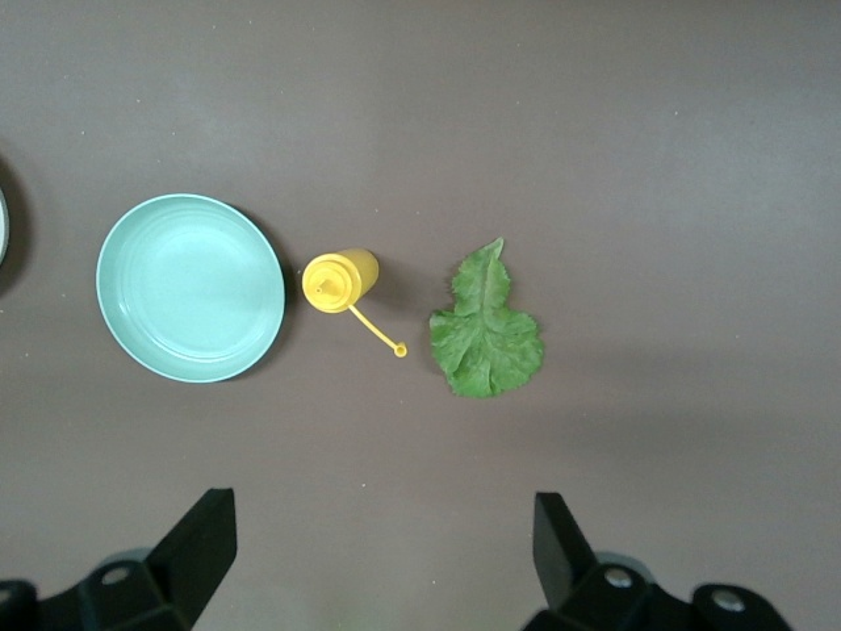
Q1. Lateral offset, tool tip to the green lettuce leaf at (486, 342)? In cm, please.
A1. Probably 8.2 cm right.

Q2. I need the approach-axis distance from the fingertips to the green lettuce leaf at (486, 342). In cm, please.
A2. Around 38.2 cm forward.

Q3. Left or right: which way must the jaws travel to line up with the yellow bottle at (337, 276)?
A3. It's left for the yellow bottle at (337, 276).

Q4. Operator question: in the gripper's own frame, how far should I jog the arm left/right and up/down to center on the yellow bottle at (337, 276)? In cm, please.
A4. Move 5.4 cm left and 6.4 cm up.

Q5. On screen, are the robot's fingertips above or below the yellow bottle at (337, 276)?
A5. The robot's fingertips appear below the yellow bottle at (337, 276) in the image.

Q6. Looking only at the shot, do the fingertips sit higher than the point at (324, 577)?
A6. Yes.

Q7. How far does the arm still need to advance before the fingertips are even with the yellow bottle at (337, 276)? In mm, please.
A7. About 239 mm.

